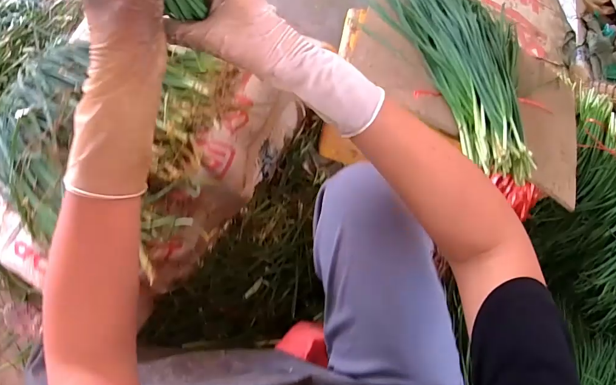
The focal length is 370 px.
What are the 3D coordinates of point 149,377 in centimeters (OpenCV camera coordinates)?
(-20.9, 25.4, 42.9)

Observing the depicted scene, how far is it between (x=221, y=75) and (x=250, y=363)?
1.408ft

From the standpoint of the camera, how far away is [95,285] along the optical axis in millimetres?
233

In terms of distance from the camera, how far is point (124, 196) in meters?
0.24

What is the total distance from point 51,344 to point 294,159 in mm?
733

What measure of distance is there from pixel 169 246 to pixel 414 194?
419mm

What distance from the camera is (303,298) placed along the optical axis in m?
0.73

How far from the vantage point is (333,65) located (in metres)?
0.28

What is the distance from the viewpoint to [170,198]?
0.52 m

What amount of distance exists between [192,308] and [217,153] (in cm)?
32.2

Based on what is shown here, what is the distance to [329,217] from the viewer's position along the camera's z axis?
424mm

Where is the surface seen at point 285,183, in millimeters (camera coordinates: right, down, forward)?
(-52, -22, 885)

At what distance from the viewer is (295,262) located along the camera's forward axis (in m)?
0.74

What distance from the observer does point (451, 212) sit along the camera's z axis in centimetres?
28.9

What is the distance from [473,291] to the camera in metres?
0.29

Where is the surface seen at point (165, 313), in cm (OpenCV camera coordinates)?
(-27.2, 23.6, 65.8)
